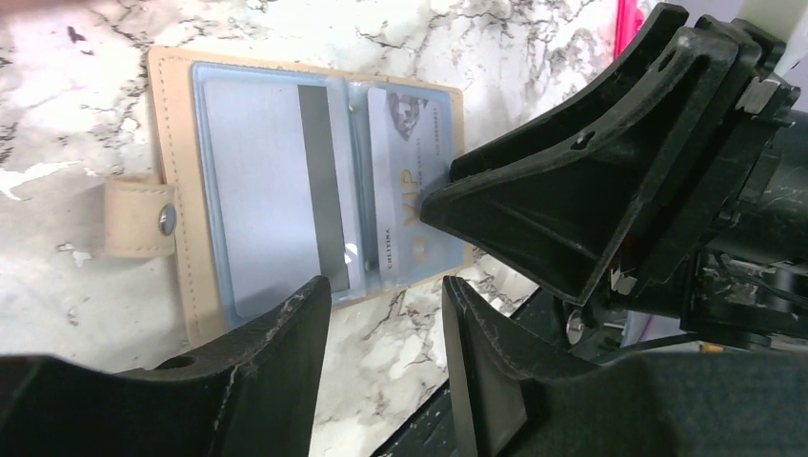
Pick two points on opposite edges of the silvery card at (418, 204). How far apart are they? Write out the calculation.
Real size ≈ 9.9 cm
Endpoints: (410, 87), (423, 278)
Size in the image = √((423 - 410)² + (278 - 87)²) = 191 px
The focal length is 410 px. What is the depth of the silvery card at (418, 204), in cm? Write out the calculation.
Depth = focal length · real size / size in the image = 410 · 9.9 / 191 = 21.3 cm
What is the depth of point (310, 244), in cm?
17.4
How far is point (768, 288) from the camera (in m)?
0.285
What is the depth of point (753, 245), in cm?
14.8
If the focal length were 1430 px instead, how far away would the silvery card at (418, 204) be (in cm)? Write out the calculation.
Depth = focal length · real size / size in the image = 1430 · 9.9 / 191 = 74.1 cm
